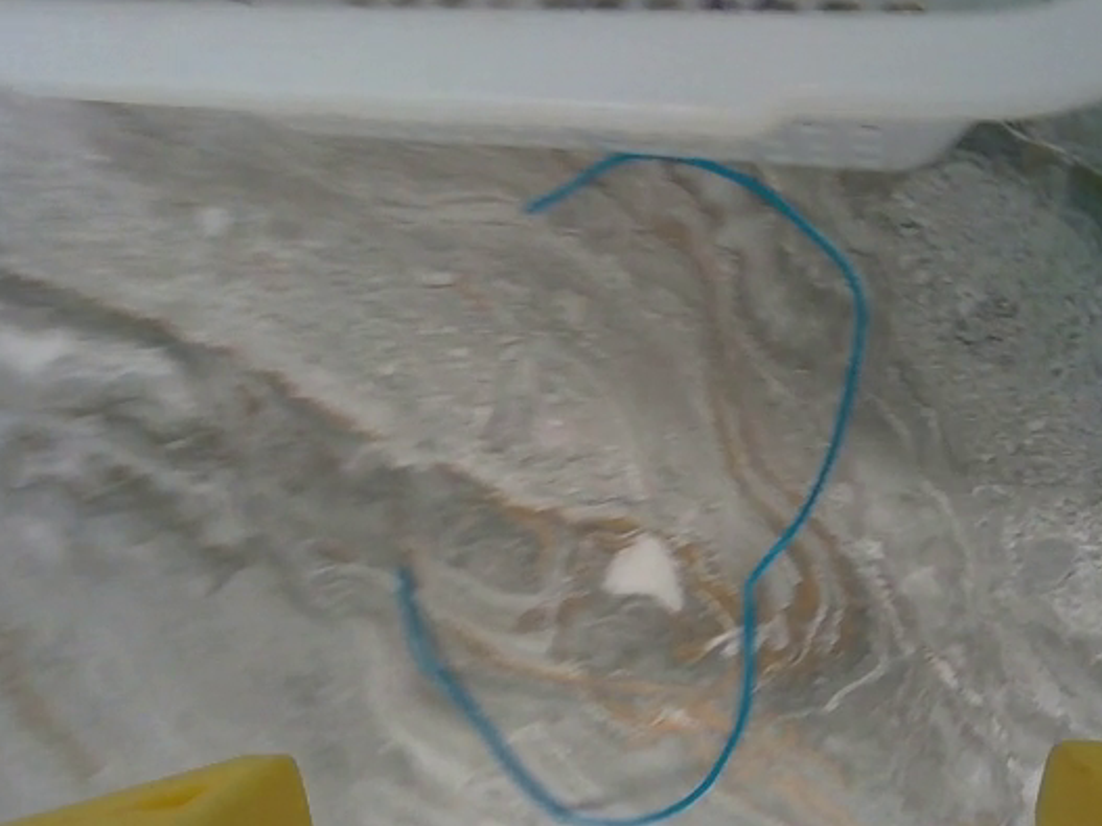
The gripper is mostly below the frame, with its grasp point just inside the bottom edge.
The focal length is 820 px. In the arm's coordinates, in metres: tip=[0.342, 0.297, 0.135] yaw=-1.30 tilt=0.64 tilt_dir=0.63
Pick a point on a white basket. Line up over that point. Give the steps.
White basket: pixel (862, 70)
Going straight down, the gripper lands at: (787, 689)
Offset right in the image ~ 0.026 m
Offset up in the image ~ 0.088 m
Image right, in the arm's axes = (cos(yaw), sin(yaw)) = (cos(-1.30), sin(-1.30)) = (0.267, -0.964)
Image up, in the arm's axes = (-sin(yaw), cos(yaw)) = (0.964, 0.267)
Move = offset right * image right + offset up * image up = 0.026 * (0.267, -0.964) + 0.088 * (0.964, 0.267) = (0.092, -0.002) m
New position = tip + move = (0.342, 0.297) + (0.092, -0.002) = (0.434, 0.295) m
Length of the move = sqrt(0.092**2 + (-0.002)**2) = 0.092 m
Lined up before the move (within 0.02 m)? 0.092 >= 0.02, so no
